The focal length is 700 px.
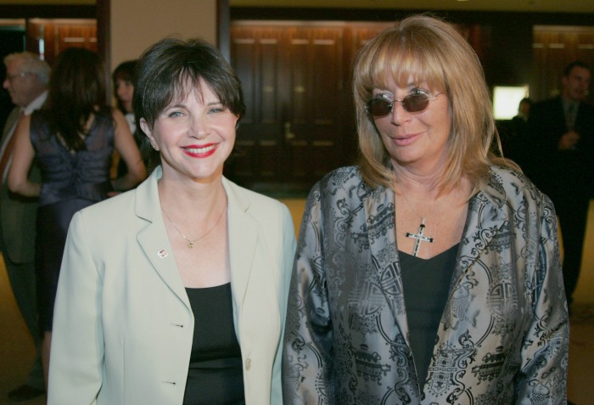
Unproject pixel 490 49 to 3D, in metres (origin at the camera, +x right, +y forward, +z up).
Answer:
(3.68, 13.29, 2.90)

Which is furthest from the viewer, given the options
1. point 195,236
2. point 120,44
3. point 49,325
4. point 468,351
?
point 120,44

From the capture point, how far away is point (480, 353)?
5.88ft

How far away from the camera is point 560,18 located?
13.6 m

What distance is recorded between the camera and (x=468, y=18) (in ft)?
43.6

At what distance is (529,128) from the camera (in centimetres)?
587

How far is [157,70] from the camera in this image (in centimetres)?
199

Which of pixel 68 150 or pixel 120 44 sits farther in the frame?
pixel 120 44

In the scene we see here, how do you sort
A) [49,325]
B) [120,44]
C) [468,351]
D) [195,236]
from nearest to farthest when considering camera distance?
[468,351] < [195,236] < [49,325] < [120,44]

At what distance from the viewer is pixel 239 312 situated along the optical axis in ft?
6.47

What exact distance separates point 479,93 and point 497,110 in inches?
447

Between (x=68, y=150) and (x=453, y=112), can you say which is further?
(x=68, y=150)

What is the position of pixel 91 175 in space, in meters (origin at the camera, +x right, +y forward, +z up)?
(-1.10, 3.73, 0.14)

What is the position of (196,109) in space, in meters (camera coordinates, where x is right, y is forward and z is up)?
(-0.28, 1.98, 0.26)

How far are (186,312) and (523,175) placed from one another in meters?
1.04

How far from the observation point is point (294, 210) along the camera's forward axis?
37.9 feet

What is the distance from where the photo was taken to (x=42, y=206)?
3.69m

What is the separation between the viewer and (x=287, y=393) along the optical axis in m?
1.96

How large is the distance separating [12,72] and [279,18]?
9.34 m

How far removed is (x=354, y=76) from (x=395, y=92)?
180mm

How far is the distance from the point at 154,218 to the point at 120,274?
0.62 ft

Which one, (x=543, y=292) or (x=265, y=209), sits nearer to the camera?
(x=543, y=292)

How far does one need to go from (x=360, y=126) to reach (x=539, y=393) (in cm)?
89
